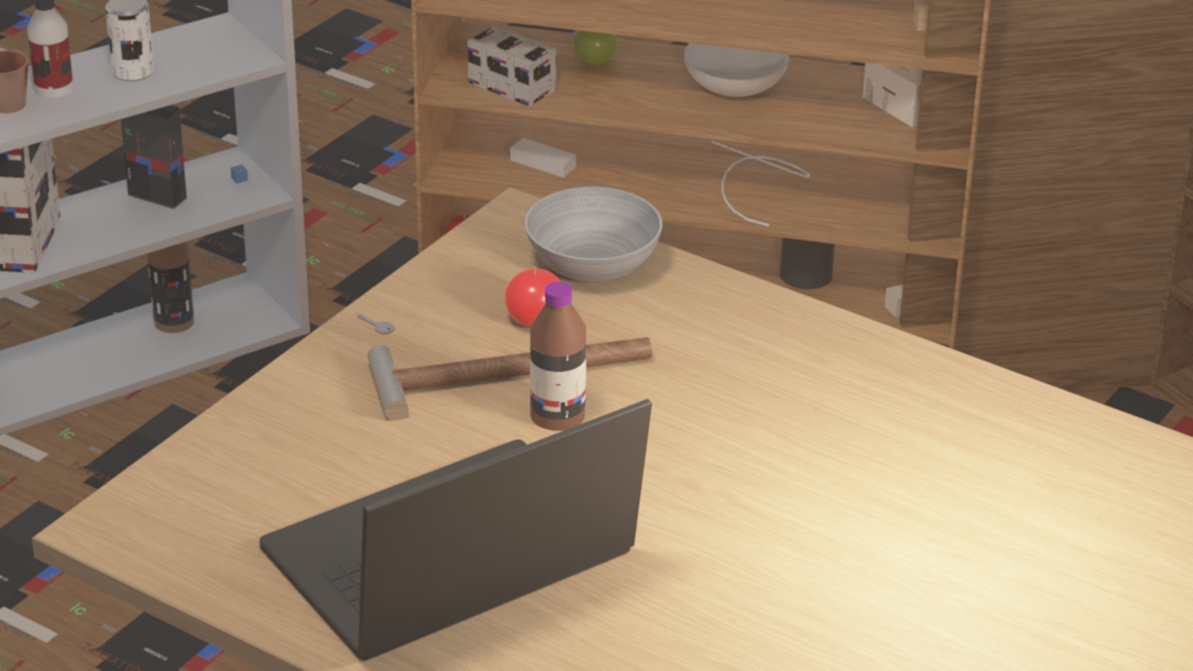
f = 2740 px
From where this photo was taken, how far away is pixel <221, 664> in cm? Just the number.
396
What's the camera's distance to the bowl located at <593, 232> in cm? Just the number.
330
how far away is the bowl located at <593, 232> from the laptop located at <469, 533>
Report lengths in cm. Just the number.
74
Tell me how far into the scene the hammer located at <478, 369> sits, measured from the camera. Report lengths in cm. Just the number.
305
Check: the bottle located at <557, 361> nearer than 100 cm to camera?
no
